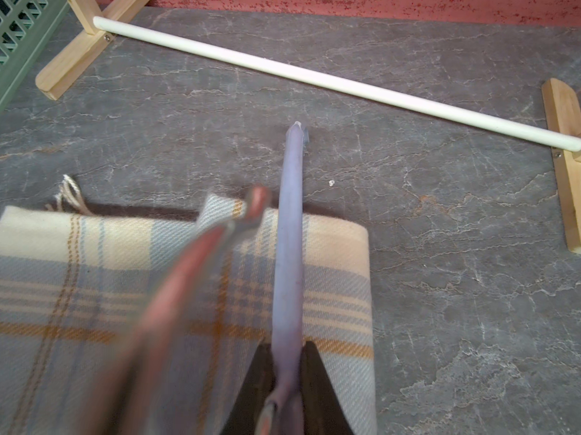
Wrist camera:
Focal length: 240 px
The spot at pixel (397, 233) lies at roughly 0.236m from the camera.
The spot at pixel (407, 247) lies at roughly 0.231m from the camera.
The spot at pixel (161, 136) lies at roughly 0.265m from the camera.
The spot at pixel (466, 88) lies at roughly 0.322m from the camera.
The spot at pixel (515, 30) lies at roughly 0.375m from the camera.
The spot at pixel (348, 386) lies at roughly 0.160m from the camera.
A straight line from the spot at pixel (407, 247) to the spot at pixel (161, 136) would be 0.277m long.
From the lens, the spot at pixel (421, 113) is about 0.299m away.
